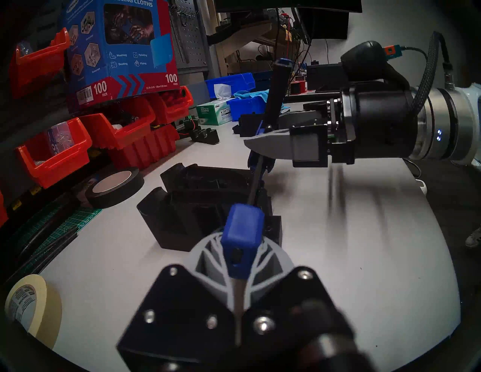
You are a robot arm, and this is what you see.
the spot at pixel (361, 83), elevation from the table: 127 millimeters
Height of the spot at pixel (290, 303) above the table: 77 millimeters
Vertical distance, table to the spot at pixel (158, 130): 69 millimeters
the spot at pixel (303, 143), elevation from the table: 81 millimeters
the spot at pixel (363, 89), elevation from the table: 122 millimeters
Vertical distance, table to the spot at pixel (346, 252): 0 millimeters
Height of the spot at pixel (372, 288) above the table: 0 millimeters
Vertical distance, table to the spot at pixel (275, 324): 80 millimeters
